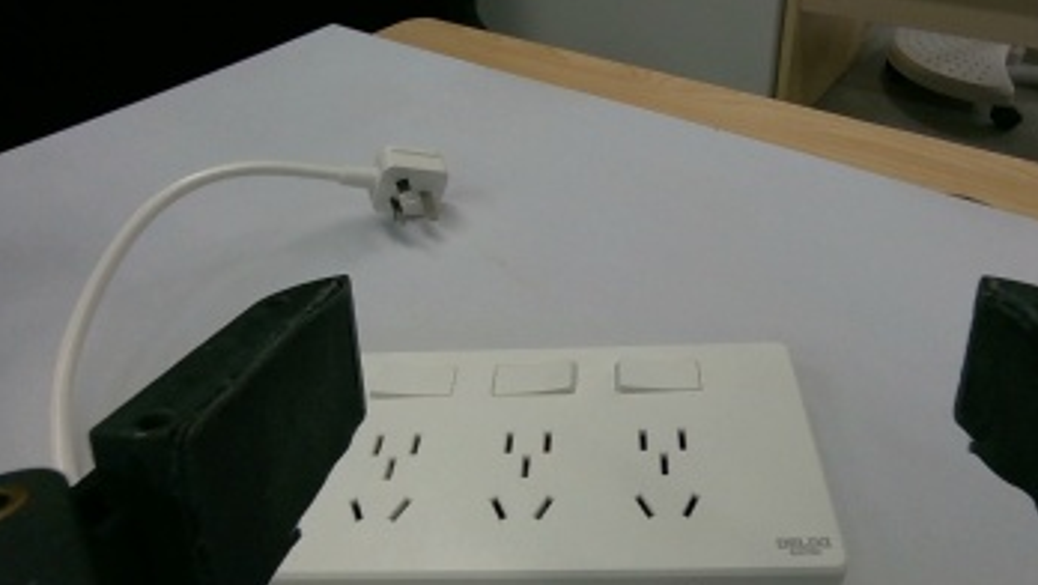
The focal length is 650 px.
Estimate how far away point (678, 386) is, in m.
0.23
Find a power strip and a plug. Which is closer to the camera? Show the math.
Power strip: pixel (580, 479), depth ≈ 20.0 cm
Plug: pixel (407, 189), depth ≈ 33.3 cm
Compare the depths: 20.0 < 33.3
Answer: power strip
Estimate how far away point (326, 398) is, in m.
0.08
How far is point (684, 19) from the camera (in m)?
1.48
